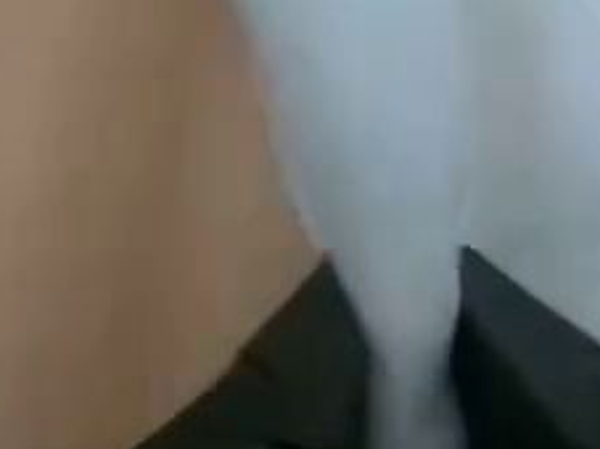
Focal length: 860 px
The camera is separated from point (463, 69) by 4.5 in.
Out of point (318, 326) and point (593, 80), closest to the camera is point (318, 326).
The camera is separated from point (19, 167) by 4.7 in.
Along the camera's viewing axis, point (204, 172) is 4.5 in out.
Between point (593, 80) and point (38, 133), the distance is 3.0 in.
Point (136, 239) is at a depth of 4.5 in.
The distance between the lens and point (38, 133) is 4.7 in.
